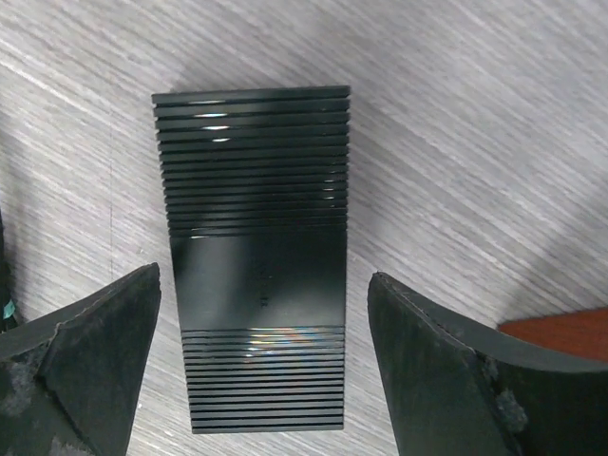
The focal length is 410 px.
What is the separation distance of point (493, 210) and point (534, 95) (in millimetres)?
47

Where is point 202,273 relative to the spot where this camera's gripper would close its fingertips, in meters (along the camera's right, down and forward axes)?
(-0.021, -0.001, 0.002)

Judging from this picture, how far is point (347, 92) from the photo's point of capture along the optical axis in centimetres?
13.4

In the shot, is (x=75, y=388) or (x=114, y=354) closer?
(x=75, y=388)

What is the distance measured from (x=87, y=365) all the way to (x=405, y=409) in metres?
0.08

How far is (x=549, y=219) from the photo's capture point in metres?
0.19

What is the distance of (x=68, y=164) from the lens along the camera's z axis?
15.9 centimetres

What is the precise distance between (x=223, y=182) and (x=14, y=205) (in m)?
0.10

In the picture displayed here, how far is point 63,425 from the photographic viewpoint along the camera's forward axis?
76 mm

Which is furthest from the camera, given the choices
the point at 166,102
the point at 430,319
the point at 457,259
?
the point at 457,259

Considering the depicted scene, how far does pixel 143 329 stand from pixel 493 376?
101mm

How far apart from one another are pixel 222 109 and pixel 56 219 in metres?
0.09

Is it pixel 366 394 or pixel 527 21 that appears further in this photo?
pixel 366 394

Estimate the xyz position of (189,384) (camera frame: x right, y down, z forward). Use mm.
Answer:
(-47, 64, 165)

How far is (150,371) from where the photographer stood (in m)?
0.19

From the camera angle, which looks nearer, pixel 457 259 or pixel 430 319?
pixel 430 319

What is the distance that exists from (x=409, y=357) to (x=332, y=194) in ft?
0.20

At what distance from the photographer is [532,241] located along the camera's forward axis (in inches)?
7.41

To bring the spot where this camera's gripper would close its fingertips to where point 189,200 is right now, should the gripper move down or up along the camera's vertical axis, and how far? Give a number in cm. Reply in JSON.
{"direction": "up", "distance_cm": 2.7}

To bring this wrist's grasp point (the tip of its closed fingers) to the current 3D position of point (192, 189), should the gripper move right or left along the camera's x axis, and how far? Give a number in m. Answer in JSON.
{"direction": "left", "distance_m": 0.022}

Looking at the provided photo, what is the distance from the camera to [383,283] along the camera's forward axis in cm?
13.0

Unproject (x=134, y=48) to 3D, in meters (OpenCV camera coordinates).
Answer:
(-0.064, -0.067, 0.149)

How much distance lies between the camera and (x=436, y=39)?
158 millimetres

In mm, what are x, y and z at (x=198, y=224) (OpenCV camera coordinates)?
(-38, -1, 145)

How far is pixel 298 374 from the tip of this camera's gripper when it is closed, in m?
0.05

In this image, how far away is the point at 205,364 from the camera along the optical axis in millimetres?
163

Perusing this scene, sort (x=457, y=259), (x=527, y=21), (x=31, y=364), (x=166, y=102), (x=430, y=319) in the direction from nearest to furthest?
1. (x=31, y=364)
2. (x=430, y=319)
3. (x=166, y=102)
4. (x=527, y=21)
5. (x=457, y=259)
